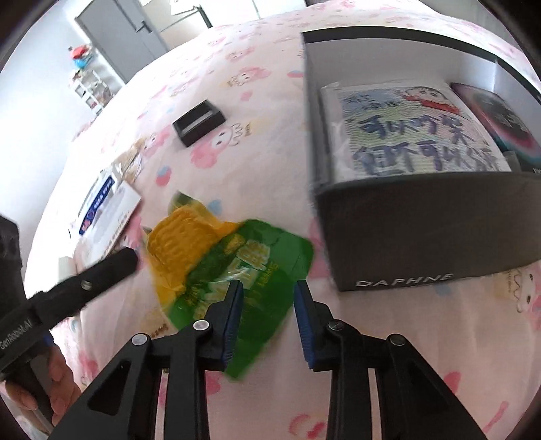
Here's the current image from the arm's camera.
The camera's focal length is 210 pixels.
Query: Depth of pixel (428, 260) from the viewer?
A. 12.5 cm B. 7.6 cm
Result: B.
Query: How far back from the lens is pixel (384, 259)?
A. 31.5 cm B. 62.0 cm C. 8.1 cm D. 16.0 cm
Result: C.
Query: Let me check the distance from pixel (237, 402) to pixel (384, 259).
A. 13.0 cm B. 2.9 cm C. 6.2 cm D. 27.3 cm
Result: A.
Query: What's the z-distance of pixel (272, 293) from the camera?
A. 37.4 cm B. 13.0 cm C. 22.0 cm D. 7.7 cm
Result: B.
Query: Need depth of pixel (340, 97) from the camera.
A. 17.6 cm B. 8.0 cm
Result: A.
Query: Quick one: depth of pixel (237, 402)?
A. 10.6 cm B. 22.9 cm
Result: A.
Query: quick check: pixel (444, 268) or pixel (170, 89) closer to cam?
A. pixel (444, 268) B. pixel (170, 89)
Result: A.
Query: Next, the distance between pixel (170, 89) and pixel (444, 268).
A. 33.3 cm B. 63.3 cm
Result: B.
